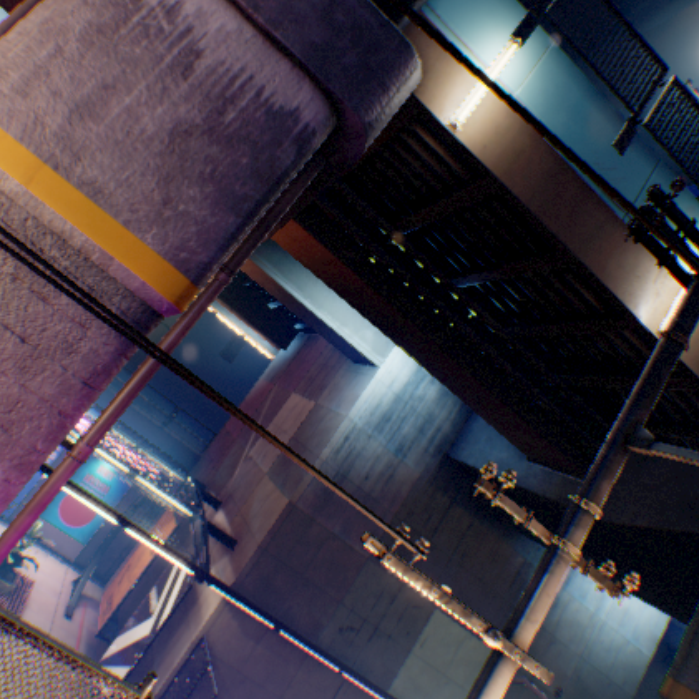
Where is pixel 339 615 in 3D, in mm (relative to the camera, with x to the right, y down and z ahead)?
(-422, 7865, 17138)

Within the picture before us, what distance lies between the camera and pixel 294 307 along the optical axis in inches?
687

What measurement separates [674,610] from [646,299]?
7.27m

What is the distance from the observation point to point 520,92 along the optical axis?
8.13m

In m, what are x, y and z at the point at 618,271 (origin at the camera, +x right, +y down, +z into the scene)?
(4.38, -1.35, 9.05)

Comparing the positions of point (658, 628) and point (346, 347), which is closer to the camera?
point (346, 347)

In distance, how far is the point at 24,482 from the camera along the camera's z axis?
17.7 ft

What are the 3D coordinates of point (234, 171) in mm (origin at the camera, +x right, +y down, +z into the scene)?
(-1335, -2058, 5817)

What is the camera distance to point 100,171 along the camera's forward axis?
17.3 feet

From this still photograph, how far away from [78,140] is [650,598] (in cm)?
1463

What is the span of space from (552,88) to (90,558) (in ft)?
87.8

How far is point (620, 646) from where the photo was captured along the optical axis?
2145 cm

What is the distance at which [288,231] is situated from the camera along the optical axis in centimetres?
1121

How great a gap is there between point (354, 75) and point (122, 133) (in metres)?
2.88

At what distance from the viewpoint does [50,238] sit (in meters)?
5.18

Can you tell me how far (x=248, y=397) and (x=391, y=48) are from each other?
890 inches

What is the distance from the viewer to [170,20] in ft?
17.8

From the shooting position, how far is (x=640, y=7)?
20518 millimetres

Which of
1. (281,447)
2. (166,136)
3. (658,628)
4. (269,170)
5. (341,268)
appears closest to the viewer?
(281,447)

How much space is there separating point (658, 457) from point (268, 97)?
11.4 meters

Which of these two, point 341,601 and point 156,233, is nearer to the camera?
point 156,233

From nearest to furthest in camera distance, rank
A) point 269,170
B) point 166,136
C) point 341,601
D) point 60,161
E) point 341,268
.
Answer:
point 60,161, point 166,136, point 269,170, point 341,268, point 341,601
